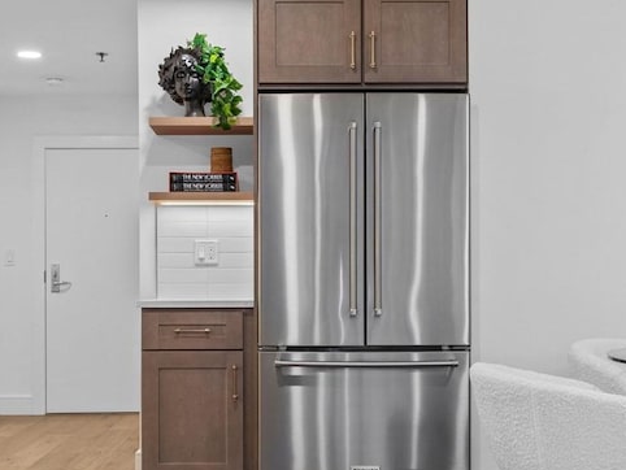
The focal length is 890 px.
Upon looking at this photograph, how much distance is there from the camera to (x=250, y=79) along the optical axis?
4.22 metres

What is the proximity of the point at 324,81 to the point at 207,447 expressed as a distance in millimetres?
1672

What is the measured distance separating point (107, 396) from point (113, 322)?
1.82 feet

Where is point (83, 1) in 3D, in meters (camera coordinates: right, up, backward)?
(-1.12, 1.14, -4.37)

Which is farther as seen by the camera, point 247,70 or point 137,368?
point 137,368

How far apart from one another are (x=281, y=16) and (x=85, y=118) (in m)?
3.34

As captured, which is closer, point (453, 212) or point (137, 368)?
point (453, 212)

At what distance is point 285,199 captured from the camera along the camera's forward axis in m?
3.76

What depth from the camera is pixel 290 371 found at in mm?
3742

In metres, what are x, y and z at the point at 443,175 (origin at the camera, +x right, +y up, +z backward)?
(0.55, 0.25, -3.77)

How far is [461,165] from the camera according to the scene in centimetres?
377

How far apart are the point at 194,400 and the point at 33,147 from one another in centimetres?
352

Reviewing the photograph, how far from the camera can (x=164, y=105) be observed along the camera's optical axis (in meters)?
4.21

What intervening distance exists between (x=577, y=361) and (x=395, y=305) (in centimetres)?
77

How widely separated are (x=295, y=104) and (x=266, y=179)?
0.34m

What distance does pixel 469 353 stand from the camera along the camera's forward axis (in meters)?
3.78

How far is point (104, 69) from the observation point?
5872 mm

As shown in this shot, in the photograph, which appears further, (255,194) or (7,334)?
(7,334)

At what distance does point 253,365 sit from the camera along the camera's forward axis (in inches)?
154

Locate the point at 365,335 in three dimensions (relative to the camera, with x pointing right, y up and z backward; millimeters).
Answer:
(221, -423, -3748)

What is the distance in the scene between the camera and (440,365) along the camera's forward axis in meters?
3.73
